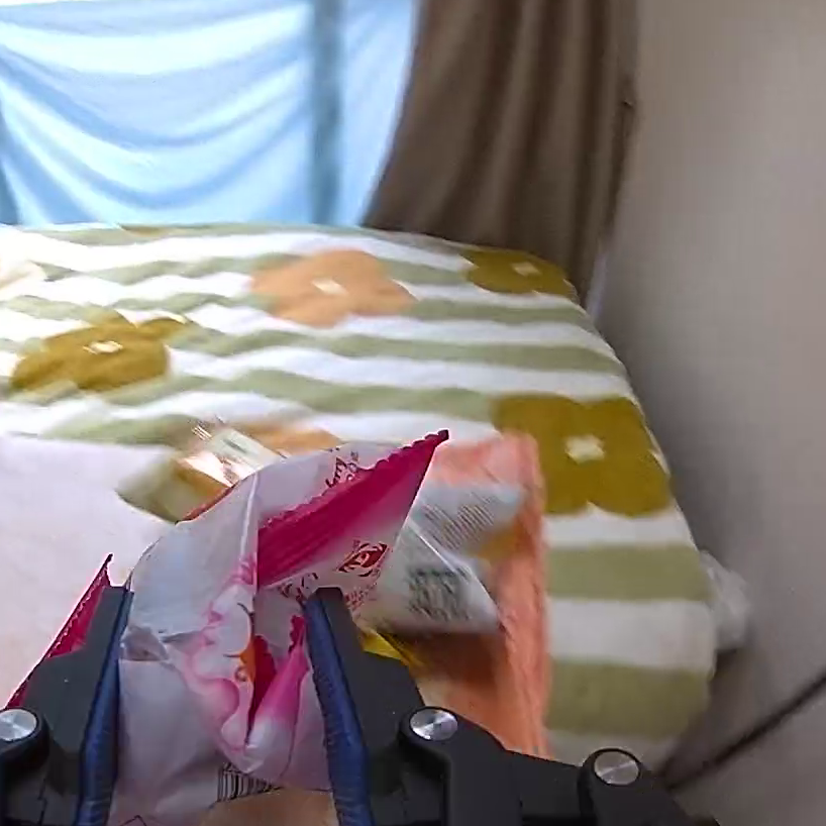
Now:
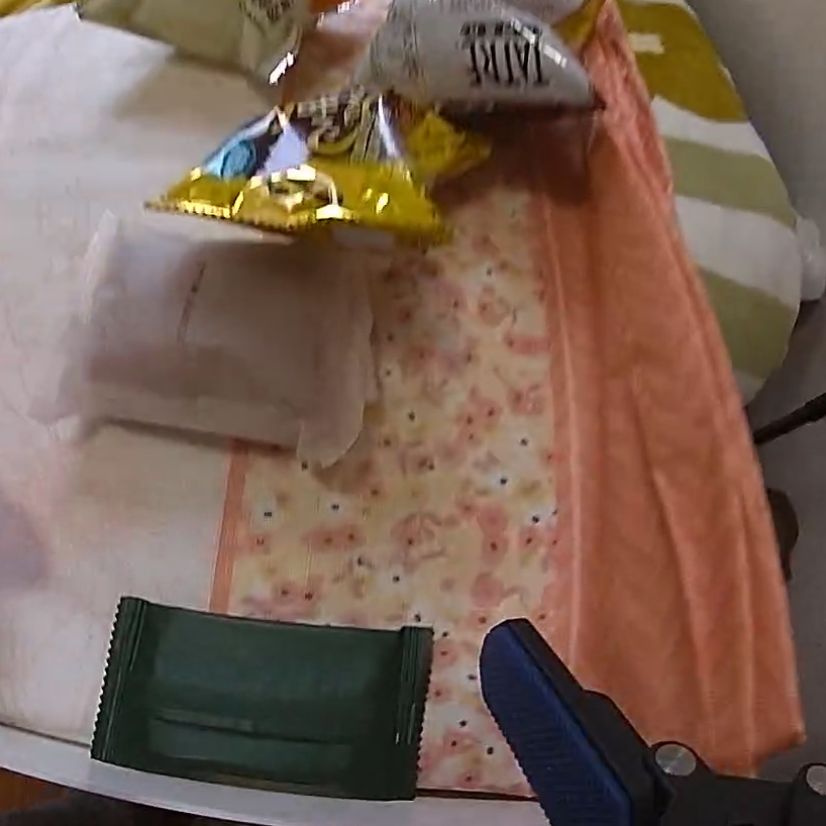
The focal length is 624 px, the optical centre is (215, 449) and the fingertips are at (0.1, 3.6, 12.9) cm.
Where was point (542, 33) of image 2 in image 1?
[468, 575]
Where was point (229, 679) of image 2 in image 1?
out of view
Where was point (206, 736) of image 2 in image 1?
out of view
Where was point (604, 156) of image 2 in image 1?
[503, 664]
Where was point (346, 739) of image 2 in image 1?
out of view
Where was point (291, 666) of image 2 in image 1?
out of view
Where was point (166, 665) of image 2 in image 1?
out of view
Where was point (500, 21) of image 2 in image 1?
[438, 568]
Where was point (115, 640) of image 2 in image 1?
out of view
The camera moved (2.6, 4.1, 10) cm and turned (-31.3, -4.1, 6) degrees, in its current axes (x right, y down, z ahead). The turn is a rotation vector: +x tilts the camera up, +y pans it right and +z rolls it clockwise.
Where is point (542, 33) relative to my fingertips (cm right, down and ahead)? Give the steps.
Same point in image 1: (468, 575)
Lens distortion: too large to triangulate
Estimated depth ≈ 15.9 cm
Right of the camera ≈ 11.5 cm
Down from the camera ≈ -14.6 cm
Offset = (right, down, depth) - fingertips = (11.5, -14.6, 15.9) - (0.1, 3.6, 12.9) = (11.4, -18.2, 3.0) cm
Would closing now pinch that exact spot? no
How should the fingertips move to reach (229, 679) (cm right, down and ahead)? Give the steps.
Same point in image 1: out of view, so can't triangulate
Estimated depth ≈ 16.8 cm
Right of the camera ≈ 0.4 cm
Down from the camera ≈ 6.5 cm
Offset = (right, down, depth) - fingertips = (0.4, 6.5, 16.8) - (0.1, 3.6, 12.9) = (0.3, 2.9, 3.9) cm
Would closing now pinch that exact spot? no
